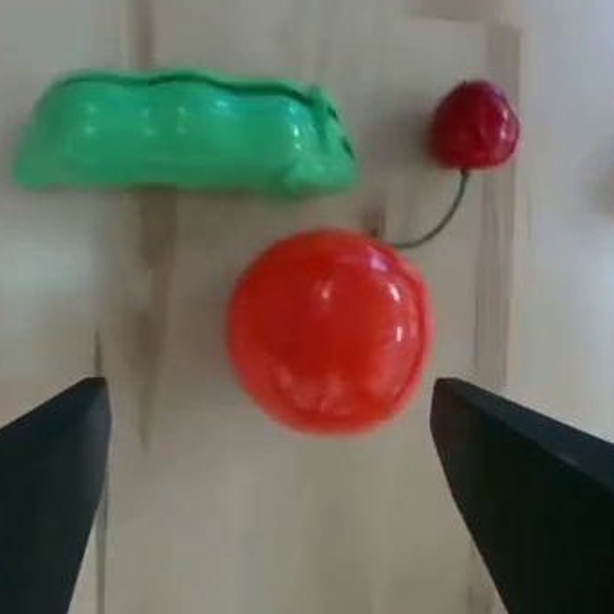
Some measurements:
<question>how far away is the pea pod from the camera in this shot
Options: 0.053 m | 0.087 m | 0.143 m</question>
<answer>0.143 m</answer>
<question>For my lab report, what is the width of the shiny red ball near x=329, y=313?
Options: 0.033 m | 0.054 m | 0.089 m</question>
<answer>0.054 m</answer>
<question>How broad is the pea pod?
Options: 0.007 m | 0.014 m | 0.003 m | 0.029 m</question>
<answer>0.029 m</answer>
<question>what is distance of the shiny red ball near x=329, y=313 to the camera
Options: 0.055 m | 0.146 m | 0.034 m | 0.090 m</question>
<answer>0.146 m</answer>
